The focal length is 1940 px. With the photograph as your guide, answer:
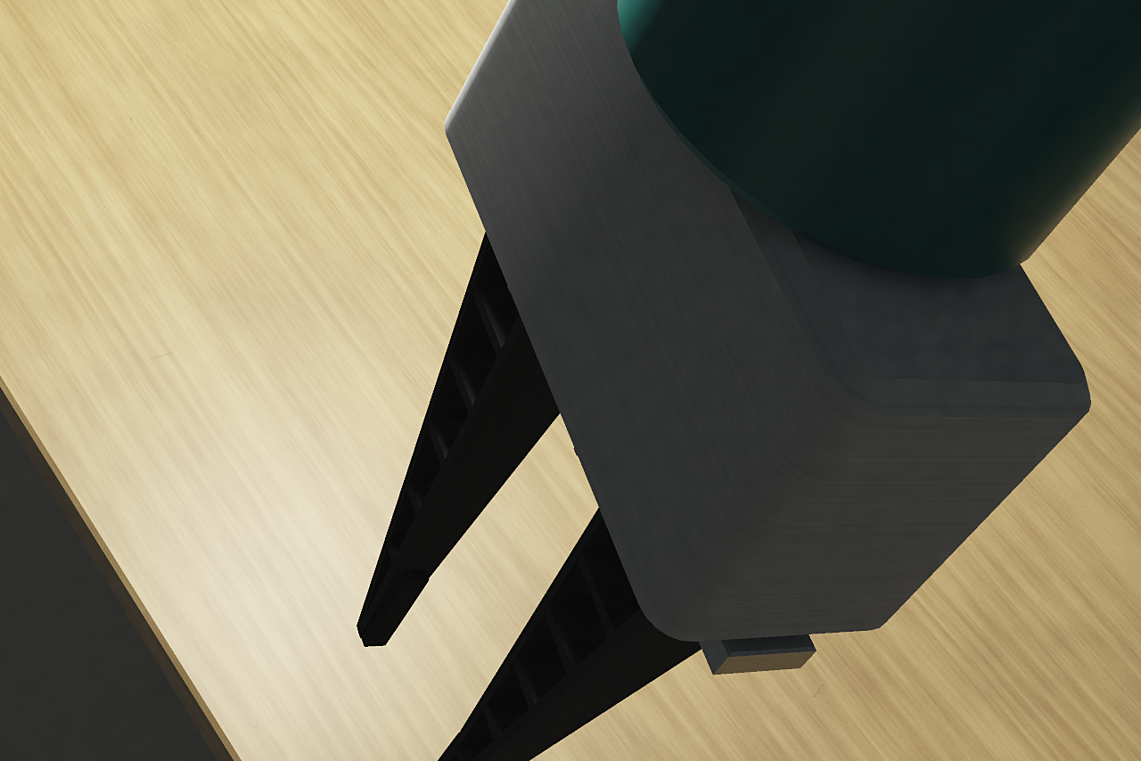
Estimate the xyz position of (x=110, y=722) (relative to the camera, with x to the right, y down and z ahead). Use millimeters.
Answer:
(-365, 271, 1537)

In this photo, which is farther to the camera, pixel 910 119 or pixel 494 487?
pixel 494 487

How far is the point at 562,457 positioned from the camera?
0.787 meters

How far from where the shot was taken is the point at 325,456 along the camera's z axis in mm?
774

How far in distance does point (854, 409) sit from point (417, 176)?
2.072 ft

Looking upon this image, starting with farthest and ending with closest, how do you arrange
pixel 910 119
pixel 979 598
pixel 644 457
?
pixel 979 598
pixel 644 457
pixel 910 119

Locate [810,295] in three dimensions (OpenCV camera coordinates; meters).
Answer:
(0.031, -0.011, 0.254)

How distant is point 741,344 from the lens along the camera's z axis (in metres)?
0.263

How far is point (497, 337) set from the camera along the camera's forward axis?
346 millimetres

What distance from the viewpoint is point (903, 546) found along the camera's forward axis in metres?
0.280

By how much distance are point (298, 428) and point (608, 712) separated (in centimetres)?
17.1

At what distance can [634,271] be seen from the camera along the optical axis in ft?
0.935

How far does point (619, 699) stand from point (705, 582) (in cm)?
7.4

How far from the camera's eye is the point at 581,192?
298mm

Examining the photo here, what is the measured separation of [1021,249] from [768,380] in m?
0.041

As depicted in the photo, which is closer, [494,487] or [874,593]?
[874,593]

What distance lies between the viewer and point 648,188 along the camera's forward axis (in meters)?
0.282

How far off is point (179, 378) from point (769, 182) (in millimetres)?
565

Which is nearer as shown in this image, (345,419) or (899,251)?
(899,251)

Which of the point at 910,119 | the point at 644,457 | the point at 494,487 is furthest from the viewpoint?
the point at 494,487

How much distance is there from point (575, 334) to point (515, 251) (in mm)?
23

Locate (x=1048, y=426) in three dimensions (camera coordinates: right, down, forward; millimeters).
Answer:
(65, 6, 265)

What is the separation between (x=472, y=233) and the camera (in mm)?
848
